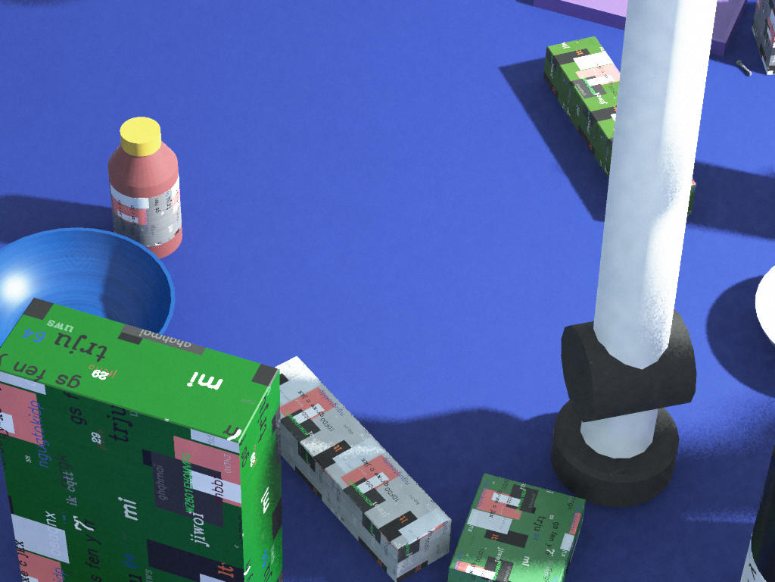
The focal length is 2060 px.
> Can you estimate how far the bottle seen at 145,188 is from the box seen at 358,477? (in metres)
0.30 m
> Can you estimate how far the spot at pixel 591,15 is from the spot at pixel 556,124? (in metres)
0.14 m
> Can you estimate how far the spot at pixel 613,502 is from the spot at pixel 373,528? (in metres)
0.17 m
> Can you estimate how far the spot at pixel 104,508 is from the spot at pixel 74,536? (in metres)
0.05 m
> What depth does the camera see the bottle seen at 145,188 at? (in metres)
1.55 m
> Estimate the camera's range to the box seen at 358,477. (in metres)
1.41 m
